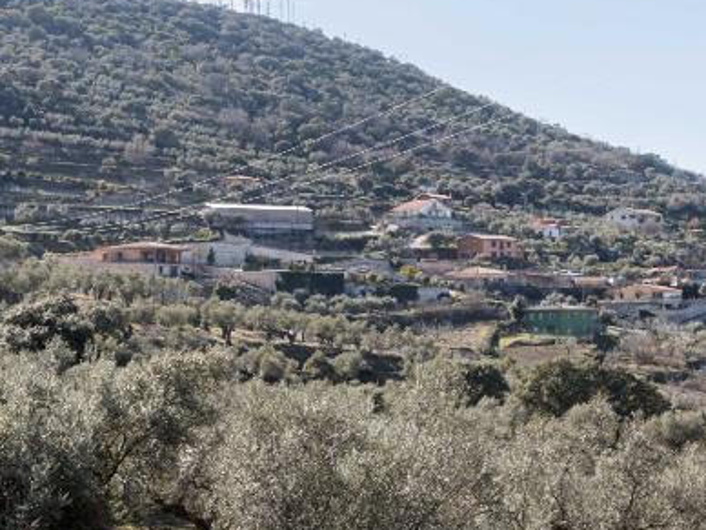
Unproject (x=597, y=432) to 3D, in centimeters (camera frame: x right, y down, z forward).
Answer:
(915, 627, 3661)

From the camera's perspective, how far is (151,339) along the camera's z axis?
59246mm

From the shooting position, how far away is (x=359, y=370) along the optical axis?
6359 cm

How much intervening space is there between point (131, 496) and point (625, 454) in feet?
44.8

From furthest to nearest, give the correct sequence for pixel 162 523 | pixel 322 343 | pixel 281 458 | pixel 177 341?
pixel 322 343
pixel 177 341
pixel 162 523
pixel 281 458

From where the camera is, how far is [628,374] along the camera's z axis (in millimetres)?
58968

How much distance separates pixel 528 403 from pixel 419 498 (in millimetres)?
36807

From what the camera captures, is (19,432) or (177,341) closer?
(19,432)

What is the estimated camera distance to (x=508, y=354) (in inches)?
2931

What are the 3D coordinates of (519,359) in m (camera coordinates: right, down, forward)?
(12.27, 6.98, 72.75)

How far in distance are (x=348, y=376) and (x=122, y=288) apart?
18525mm

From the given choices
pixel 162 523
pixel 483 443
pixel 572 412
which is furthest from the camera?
pixel 572 412

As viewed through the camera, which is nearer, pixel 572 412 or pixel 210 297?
pixel 572 412

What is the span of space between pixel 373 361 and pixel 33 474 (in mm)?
45359

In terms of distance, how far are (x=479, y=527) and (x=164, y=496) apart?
10.2m

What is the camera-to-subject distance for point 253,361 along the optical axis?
197 ft

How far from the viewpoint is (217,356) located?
3592cm

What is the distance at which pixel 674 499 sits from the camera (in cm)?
2819

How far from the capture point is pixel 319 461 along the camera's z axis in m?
21.4

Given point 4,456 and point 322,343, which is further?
point 322,343

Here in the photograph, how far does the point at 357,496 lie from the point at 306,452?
4.86 feet

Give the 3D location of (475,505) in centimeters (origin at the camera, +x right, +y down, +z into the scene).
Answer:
(280, 549, 2255)

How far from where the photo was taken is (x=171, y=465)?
2922 cm
